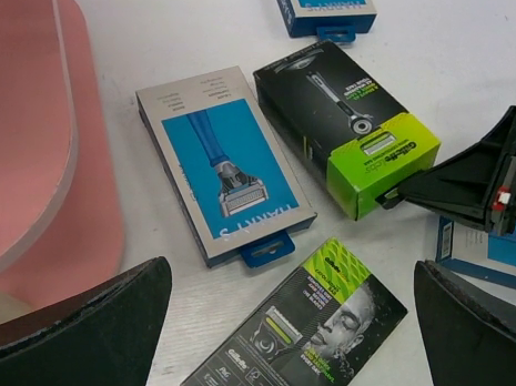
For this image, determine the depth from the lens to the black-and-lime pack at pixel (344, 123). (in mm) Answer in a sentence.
The camera is separated from the black-and-lime pack at pixel (344, 123) by 421 mm.
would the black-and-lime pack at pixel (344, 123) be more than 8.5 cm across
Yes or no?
Yes
